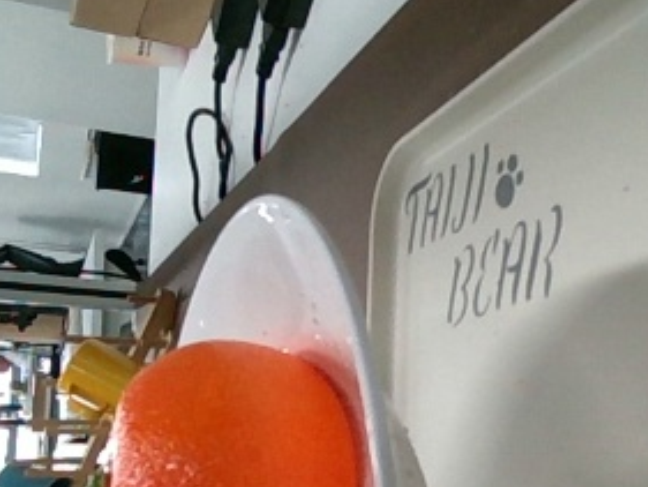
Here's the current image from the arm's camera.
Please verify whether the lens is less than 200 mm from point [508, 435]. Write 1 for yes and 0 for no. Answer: 0
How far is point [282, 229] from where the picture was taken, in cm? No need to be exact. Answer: Point [282, 229] sits about 22 cm away.
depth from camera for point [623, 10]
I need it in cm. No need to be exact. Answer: Roughly 26 cm.
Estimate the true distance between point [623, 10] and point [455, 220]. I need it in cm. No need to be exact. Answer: My estimate is 12 cm.
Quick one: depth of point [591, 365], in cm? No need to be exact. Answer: Somewhere near 25 cm.
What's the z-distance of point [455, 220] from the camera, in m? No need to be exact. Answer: The camera is 0.36 m from point [455, 220].
